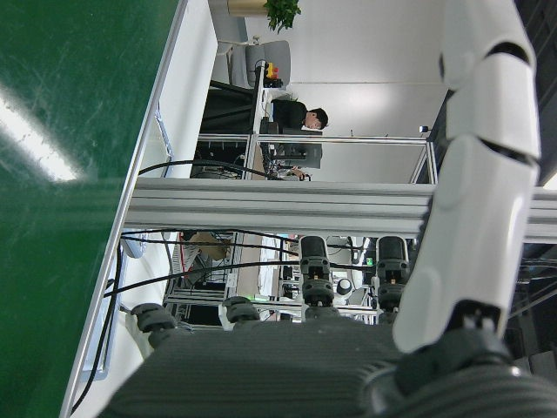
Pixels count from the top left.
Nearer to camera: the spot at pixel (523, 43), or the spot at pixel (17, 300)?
the spot at pixel (523, 43)
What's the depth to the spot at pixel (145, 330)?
about 7.6 inches
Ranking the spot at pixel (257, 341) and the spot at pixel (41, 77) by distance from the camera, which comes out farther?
the spot at pixel (41, 77)
